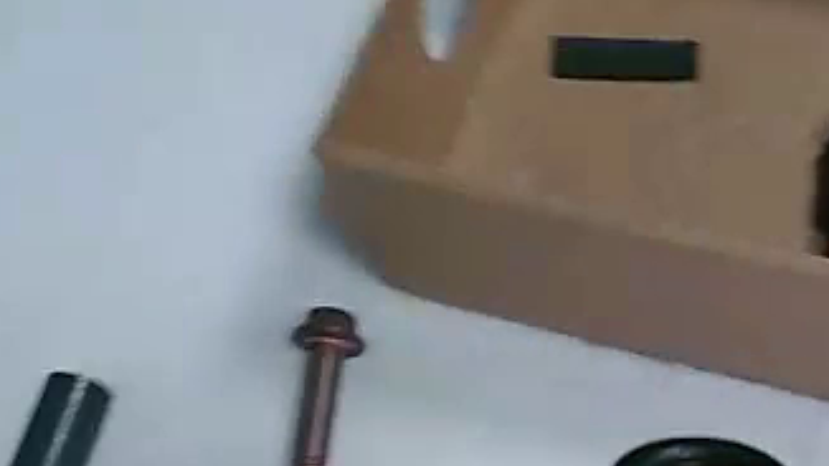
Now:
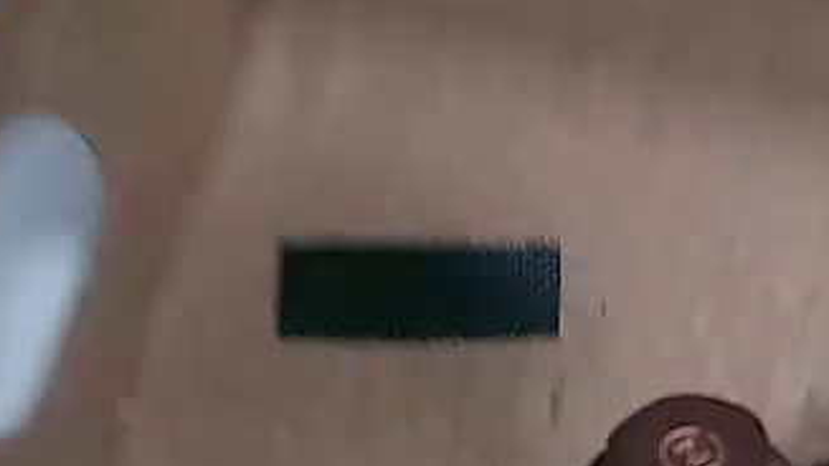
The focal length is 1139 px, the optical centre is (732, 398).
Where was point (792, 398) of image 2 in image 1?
[820, 109]
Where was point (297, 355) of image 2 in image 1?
[558, 85]
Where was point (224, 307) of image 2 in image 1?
[520, 64]
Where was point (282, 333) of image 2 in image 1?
[555, 75]
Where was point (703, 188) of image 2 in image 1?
[772, 23]
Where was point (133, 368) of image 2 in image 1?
[477, 75]
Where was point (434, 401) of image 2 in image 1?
[629, 105]
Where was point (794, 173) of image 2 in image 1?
[820, 18]
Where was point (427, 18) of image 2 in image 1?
out of view
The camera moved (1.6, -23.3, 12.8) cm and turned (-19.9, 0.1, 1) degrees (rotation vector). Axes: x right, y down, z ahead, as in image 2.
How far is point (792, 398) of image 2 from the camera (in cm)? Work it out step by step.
Match in image 1: (820, 109)
Lens distortion: small
Corrected for the turn = (820, 109) rotated by (19.9, -0.1, -1) degrees = (823, -376)
Parallax in y = -376 - 398 = -774 px
Pixels from centre = -376 - 398 = -774 px
Depth = (focal length × move down - pixels from centre × move ahead) / parallax = (1139 × (-23.3) - (-774) × 12.8) / (-774) = (-26538.7 - (-9907.2)) / (-774) = -16631.5 / (-774) = 21.5 cm
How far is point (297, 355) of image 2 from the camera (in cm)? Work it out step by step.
Match in image 1: (558, 85)
Lens distortion: small
Corrected for the turn = (558, 85) rotated by (19.9, -0.1, -1) degrees = (514, -404)
Parallax in y = -404 - 355 = -759 px
Pixels from centre = -404 - 398 = -802 px
Depth = (focal length × move down - pixels from centre × move ahead) / parallax = (1139 × (-23.3) - (-802) × 12.8) / (-759) = (-26538.7 - (-10265.6)) / (-759) = -16273.1 / (-759) = 21.4 cm
